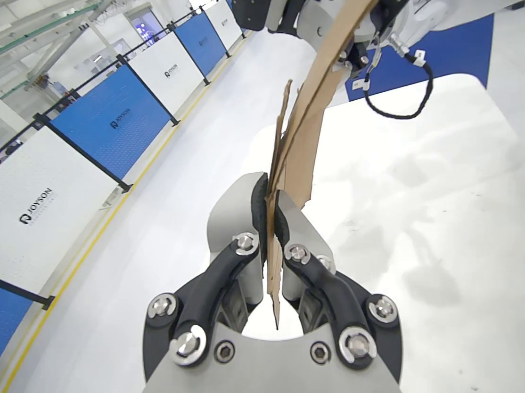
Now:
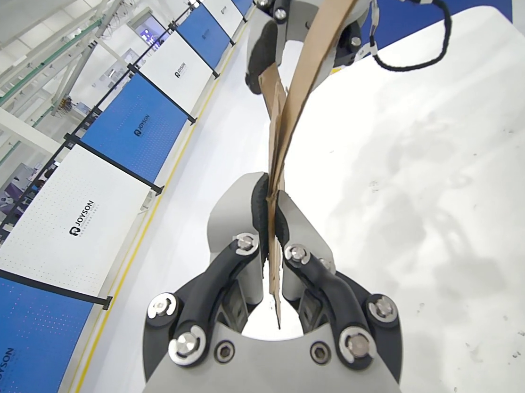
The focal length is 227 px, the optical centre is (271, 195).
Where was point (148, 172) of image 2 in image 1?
[118, 167]
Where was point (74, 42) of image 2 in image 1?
[64, 21]
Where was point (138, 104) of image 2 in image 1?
[121, 95]
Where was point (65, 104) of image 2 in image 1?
[41, 81]
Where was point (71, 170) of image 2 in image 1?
[34, 153]
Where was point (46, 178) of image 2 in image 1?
[5, 156]
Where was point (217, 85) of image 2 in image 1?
[206, 92]
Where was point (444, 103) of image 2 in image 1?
[418, 154]
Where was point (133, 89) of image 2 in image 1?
[118, 79]
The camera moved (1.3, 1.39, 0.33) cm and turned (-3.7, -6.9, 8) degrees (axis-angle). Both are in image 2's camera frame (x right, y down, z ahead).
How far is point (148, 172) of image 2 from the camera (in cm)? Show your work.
In image 1: (118, 167)
Lens distortion: small
Corrected for the turn = (118, 167) rotated by (3.7, 6.9, -8) degrees = (151, 173)
Parallax in x = 151 − 148 = 3 px, too small to triangulate
Depth ≈ 298.3 cm
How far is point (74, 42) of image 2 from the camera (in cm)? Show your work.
In image 1: (64, 21)
Lens distortion: too large to triangulate
Depth ≈ 460.5 cm
